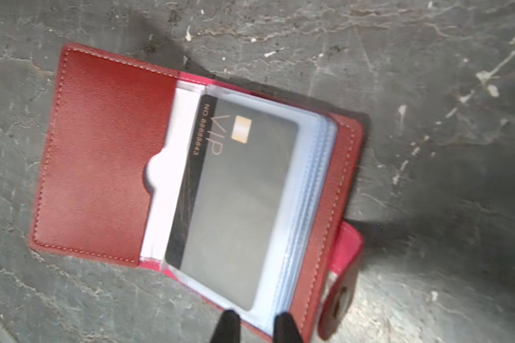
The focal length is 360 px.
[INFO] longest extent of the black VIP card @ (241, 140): 8.4 cm.
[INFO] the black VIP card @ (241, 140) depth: 17.0 cm.
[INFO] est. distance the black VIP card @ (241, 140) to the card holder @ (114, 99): 7.0 cm.
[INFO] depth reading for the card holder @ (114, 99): 18.5 cm.
